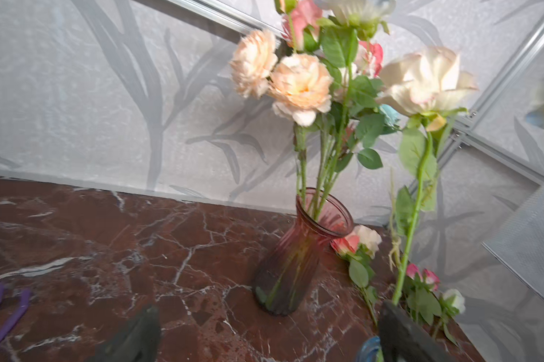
(1) What's the straight-line gap from fingertip to the red vase?
A. 13.1 inches
B. 27.4 inches
Solution: A
